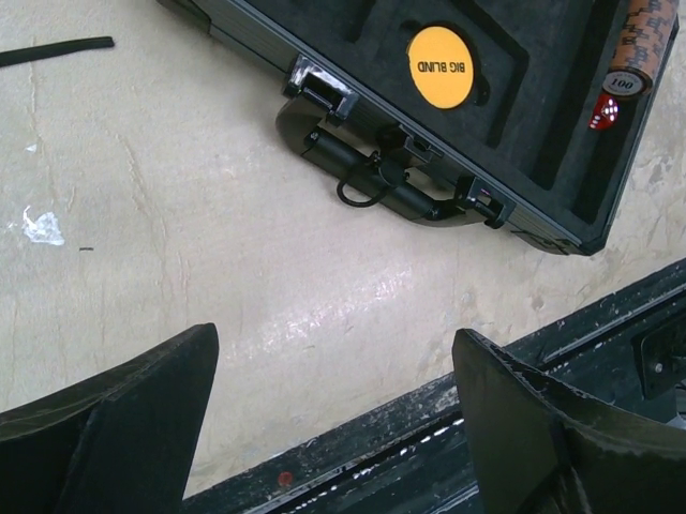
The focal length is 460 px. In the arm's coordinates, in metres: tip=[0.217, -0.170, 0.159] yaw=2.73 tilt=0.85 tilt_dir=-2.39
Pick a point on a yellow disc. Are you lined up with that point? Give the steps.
Yellow disc: pixel (441, 66)
Spot straight below the gripper: (242, 280)
Offset right in the picture ≈ 0.107 m
Offset up in the picture ≈ 0.127 m
Picture right, in the arm's axes = (cos(yaw), sin(yaw)) = (cos(2.73), sin(2.73)) = (-0.916, 0.400)
Picture up, in the arm's axes = (-sin(yaw), cos(yaw)) = (-0.400, -0.916)
Move = offset right × picture right + offset up × picture up = 0.107 × (-0.916, 0.400) + 0.127 × (-0.400, -0.916) = (-0.149, -0.074) m
New position = tip + move = (0.217, -0.170) + (-0.149, -0.074) = (0.068, -0.244) m
Length of the move = √((-0.149)² + (-0.074)²) = 0.166 m
Lined up (within 0.02 m)? 0.166 ≥ 0.02, so no
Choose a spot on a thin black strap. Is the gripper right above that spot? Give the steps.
Thin black strap: pixel (5, 59)
Spot straight below the gripper: (242, 280)
Offset right in the picture ≈ -0.114 m
Offset up in the picture ≈ 0.114 m
Picture right, in the arm's axes = (cos(yaw), sin(yaw)) = (cos(2.73), sin(2.73)) = (-0.916, 0.400)
Picture up, in the arm's axes = (-sin(yaw), cos(yaw)) = (-0.400, -0.916)
Move = offset right × picture right + offset up × picture up = -0.114 × (-0.916, 0.400) + 0.114 × (-0.400, -0.916) = (0.059, -0.150) m
New position = tip + move = (0.217, -0.170) + (0.059, -0.150) = (0.276, -0.320) m
Length of the move = √(0.059² + (-0.150)²) = 0.161 m
Lined up (within 0.02 m)? 0.161 ≥ 0.02, so no
